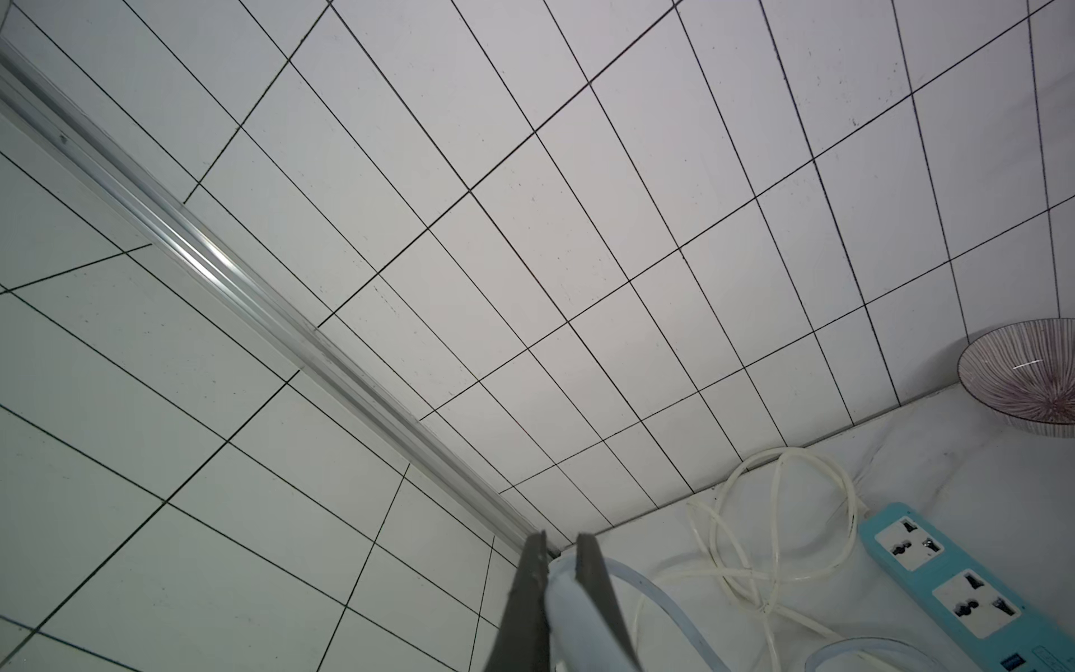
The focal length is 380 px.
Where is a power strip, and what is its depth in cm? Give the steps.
Location: (998, 628)
Edges: (943, 628), (989, 571)
Span in the image = √((989 - 943)² + (628 - 571)²) = 73 px
Actual span ≈ 5.3 cm
Depth = focal length · actual span / span in the image = 380 · 5.3 / 73 = 27.6 cm
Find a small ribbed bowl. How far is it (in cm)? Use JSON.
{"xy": [998, 381], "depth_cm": 35.8}
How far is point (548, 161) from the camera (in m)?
0.334
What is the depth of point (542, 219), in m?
0.359
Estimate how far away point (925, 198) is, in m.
0.331
